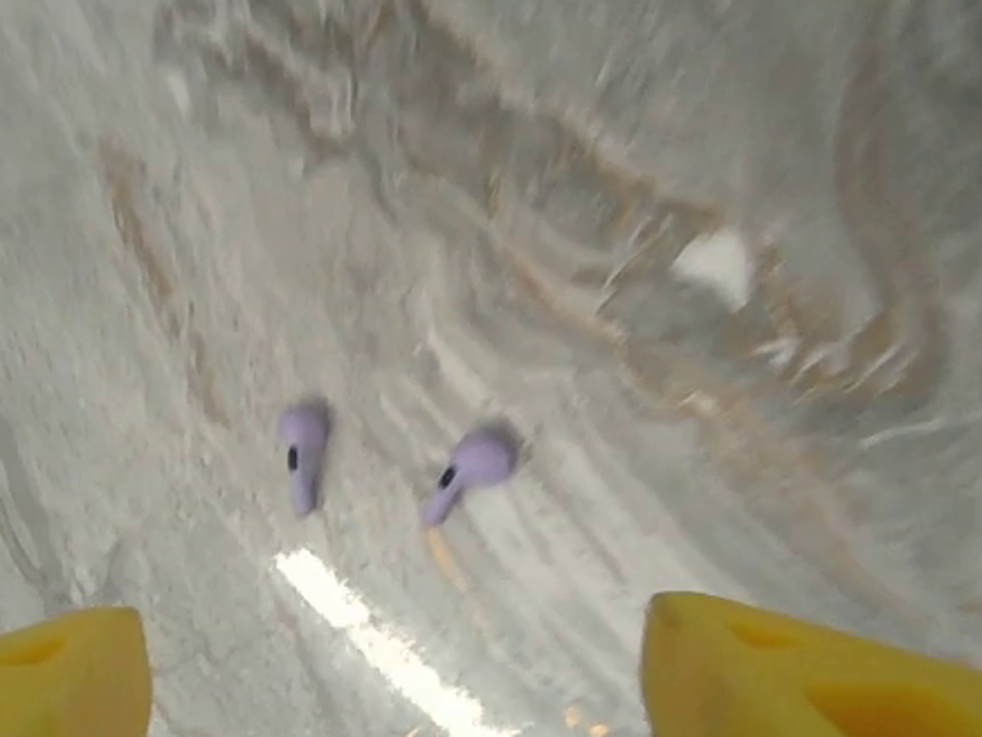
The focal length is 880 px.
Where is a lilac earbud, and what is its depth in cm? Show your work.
Location: (304, 425)
Edges: (304, 403), (304, 515)
Size in pixels = 515 − 403 = 112 px
Actual size ≈ 3.5 cm
Distance = focal length × actual size ÷ size in pixels = 880 × 3.5 ÷ 112 = 27.5 cm
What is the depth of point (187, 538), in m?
0.297
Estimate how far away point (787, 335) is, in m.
0.222
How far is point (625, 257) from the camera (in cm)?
24.3
